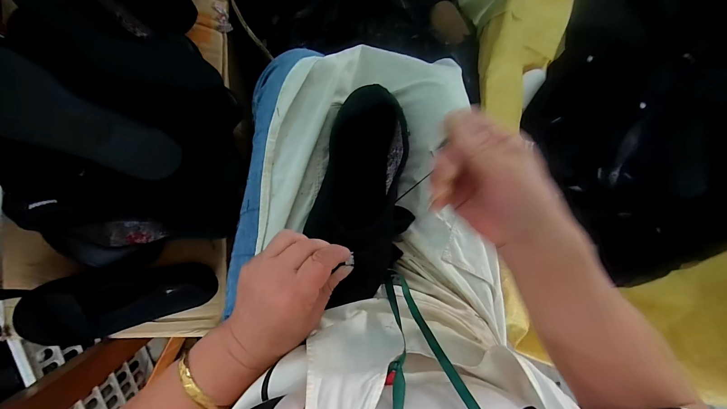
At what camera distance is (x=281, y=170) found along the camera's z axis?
348 mm

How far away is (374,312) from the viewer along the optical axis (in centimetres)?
31.6

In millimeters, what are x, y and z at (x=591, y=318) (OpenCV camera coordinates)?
(188, 94, 252)

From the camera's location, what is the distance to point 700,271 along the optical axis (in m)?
0.71

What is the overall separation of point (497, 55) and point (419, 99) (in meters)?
0.31

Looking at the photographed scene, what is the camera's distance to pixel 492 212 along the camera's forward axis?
0.24m

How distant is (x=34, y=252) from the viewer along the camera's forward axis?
456 millimetres

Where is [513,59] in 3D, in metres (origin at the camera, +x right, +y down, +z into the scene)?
(0.287, -0.277, 0.584)

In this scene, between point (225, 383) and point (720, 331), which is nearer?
point (225, 383)

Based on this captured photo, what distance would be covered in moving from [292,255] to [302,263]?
0.038ft

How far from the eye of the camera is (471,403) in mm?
194

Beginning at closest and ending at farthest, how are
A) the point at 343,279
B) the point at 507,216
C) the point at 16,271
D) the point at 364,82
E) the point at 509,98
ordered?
the point at 507,216 → the point at 343,279 → the point at 364,82 → the point at 16,271 → the point at 509,98

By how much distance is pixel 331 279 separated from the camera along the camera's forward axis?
0.950 feet

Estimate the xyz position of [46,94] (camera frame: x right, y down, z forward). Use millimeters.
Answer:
(-339, -118, 326)

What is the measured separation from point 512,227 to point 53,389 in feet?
1.88

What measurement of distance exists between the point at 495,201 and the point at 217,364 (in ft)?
0.86

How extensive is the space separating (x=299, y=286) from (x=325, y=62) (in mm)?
241

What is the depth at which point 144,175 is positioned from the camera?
34.5 cm

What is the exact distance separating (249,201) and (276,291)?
159 millimetres

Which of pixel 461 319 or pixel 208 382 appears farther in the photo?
pixel 461 319

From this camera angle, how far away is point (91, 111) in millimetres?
336

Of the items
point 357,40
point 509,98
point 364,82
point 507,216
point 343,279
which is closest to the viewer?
point 507,216

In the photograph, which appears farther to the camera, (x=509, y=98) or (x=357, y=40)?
(x=357, y=40)
